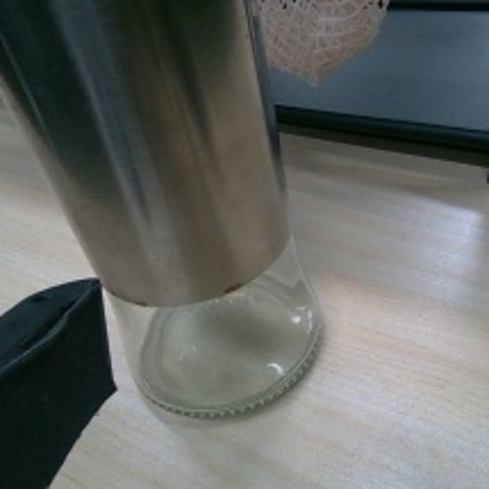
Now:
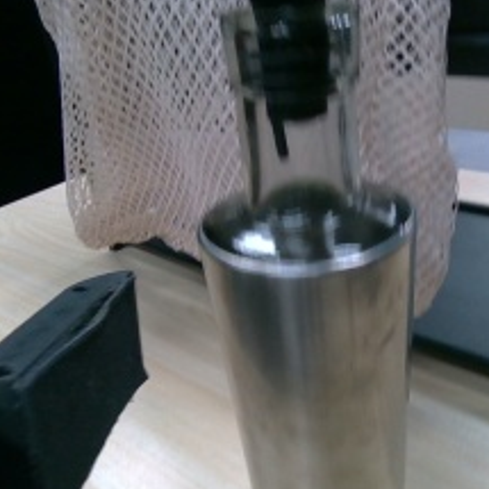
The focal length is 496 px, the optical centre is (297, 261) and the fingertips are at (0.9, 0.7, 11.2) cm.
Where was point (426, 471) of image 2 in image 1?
[345, 250]
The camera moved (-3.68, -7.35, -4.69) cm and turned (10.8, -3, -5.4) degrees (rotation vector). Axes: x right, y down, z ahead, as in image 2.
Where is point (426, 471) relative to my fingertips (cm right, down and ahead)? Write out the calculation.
In image 1: (345, 250)
Lens distortion: small
With the camera's turn undone = (345, 250) rotated by (-10.8, 3, 5.4) degrees = (369, 350)
Disparity in y = 350 - 471 = -121 px
Pixels from centre = 350 - 261 = 89 px
Depth = (focal length · move down - pixels from centre · move ahead) / disparity = (496 · (-7.35) - 89 · (-4.69)) / (-121) = (-3645.6 - (-417.41)) / (-121) = -3228.19 / (-121) = 26.7 cm
Right of the camera = (x - centre x) · depth / focal length = (426 - 297) · 26.7 / 496 = 6.9 cm
Down from the camera = (y - centre y) · depth / focal length = (471 - 261) · 26.7 / 496 = 11.3 cm
From the fingertips = (right, down, depth) - fingertips = (6.9, 11.3, 26.7) - (0.9, 0.7, 11.2) = (6.0, 10.6, 15.5) cm
Between the fingers? no
